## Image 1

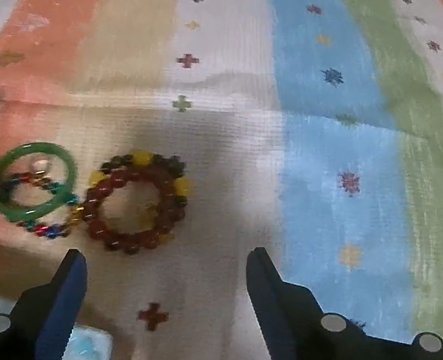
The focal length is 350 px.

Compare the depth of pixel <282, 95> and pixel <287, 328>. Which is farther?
Pixel <282, 95>
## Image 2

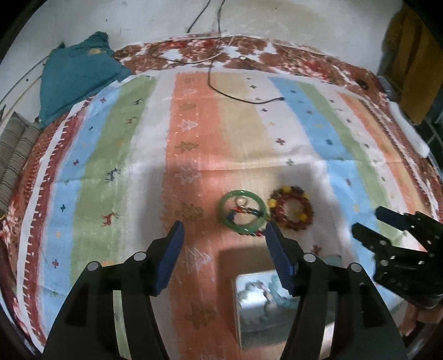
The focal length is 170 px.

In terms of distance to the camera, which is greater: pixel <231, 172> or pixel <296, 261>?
Pixel <231, 172>
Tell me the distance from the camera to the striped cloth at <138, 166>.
279 millimeters
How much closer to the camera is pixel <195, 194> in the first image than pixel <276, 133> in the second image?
103 millimeters
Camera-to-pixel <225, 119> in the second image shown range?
366 millimeters
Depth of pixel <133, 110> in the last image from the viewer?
365 millimeters
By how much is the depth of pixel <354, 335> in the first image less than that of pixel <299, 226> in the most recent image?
180 millimeters
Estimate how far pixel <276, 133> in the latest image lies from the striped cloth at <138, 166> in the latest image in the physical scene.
293 millimeters
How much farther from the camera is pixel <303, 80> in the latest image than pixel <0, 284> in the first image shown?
351 millimeters
